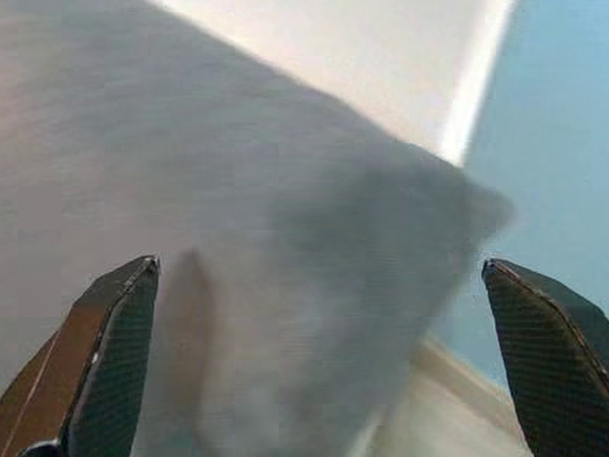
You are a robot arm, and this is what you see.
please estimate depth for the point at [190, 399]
125 millimetres
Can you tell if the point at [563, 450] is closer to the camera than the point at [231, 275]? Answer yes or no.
yes
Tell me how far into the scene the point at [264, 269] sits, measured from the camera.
145 millimetres
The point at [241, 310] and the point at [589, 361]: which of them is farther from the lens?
the point at [241, 310]
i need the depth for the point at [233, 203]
146 millimetres
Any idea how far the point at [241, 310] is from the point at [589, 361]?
80 millimetres
